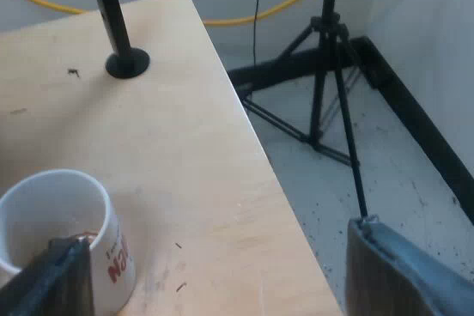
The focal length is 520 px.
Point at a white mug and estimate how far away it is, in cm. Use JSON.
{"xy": [58, 203], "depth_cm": 38.6}
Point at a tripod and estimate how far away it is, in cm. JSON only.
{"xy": [328, 25], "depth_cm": 111.3}
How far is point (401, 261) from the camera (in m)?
0.10
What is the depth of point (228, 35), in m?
1.41
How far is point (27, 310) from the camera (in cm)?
8.3
